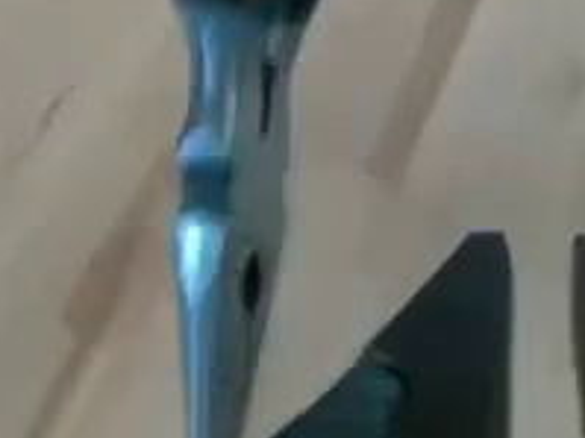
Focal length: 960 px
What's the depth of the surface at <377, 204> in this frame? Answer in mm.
252 mm
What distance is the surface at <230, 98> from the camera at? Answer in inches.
5.6 in
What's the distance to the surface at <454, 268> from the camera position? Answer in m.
0.094 m
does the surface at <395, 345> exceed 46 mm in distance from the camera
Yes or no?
Yes
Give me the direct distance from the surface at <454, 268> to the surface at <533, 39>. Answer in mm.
183 mm
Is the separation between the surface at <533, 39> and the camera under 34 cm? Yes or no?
Yes
